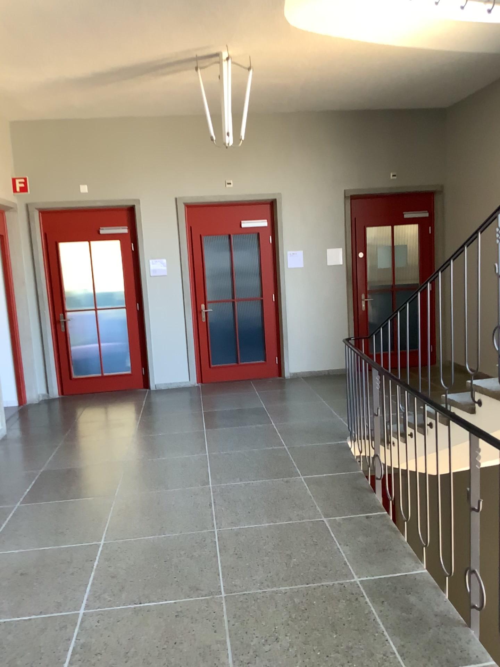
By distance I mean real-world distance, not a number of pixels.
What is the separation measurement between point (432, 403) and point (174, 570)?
1667 mm

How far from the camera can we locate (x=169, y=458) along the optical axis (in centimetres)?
465

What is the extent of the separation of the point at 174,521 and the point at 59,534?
2.31 ft

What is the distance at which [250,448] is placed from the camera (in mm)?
4828

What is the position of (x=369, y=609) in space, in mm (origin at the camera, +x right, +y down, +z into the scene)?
(559, 1309, 2555)

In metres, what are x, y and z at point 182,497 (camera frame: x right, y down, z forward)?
(-0.47, 1.20, 3.86)

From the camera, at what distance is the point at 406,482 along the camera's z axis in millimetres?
3133

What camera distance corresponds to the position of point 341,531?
329 cm

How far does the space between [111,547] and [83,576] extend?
29 centimetres

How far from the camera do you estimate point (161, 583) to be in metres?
2.85

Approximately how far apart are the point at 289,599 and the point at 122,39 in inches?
163

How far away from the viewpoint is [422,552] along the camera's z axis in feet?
9.37

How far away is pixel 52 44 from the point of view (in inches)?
173

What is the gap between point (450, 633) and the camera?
7.81 feet

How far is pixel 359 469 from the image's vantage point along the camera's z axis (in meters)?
4.16

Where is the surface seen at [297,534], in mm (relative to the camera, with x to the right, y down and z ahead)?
(285, 1236, 3287)
